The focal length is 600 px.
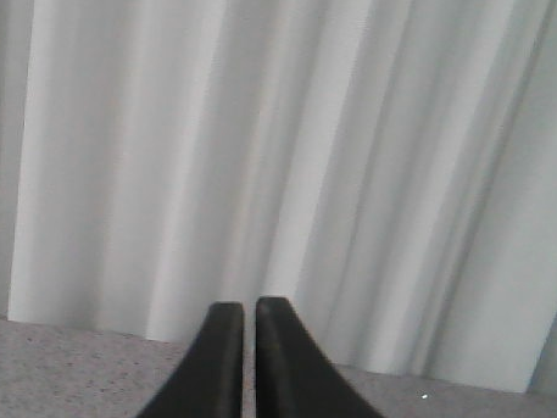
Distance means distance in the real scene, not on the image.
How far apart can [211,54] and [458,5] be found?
245 mm

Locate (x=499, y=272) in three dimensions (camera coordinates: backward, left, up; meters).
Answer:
(-0.694, -0.244, -0.070)

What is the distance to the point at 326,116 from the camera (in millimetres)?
599

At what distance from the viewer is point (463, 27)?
0.592 metres

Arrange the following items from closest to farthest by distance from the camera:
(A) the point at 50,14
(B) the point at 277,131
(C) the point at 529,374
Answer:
(A) the point at 50,14 → (B) the point at 277,131 → (C) the point at 529,374

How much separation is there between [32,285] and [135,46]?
0.896 ft

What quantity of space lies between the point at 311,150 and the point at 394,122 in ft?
0.334

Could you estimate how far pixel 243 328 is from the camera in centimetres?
10.6

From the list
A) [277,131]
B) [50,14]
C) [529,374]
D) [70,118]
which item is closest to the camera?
[50,14]

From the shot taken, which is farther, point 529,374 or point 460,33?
point 529,374

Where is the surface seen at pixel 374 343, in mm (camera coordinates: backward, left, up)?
(-703, -109, -153)

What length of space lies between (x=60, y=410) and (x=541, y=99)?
555 millimetres

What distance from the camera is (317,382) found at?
3.43 inches

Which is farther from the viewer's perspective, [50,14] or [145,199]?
[145,199]

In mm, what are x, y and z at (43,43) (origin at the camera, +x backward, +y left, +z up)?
(-544, 217, 153)

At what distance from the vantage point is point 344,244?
691 millimetres

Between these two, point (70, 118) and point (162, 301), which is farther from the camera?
point (162, 301)

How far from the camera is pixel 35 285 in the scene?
0.634 metres

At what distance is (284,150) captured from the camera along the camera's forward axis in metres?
0.636

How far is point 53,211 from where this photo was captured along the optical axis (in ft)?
2.022

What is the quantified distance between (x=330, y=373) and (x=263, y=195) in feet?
1.885

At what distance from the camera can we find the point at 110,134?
2.058ft

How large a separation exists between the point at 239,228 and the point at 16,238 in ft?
0.768
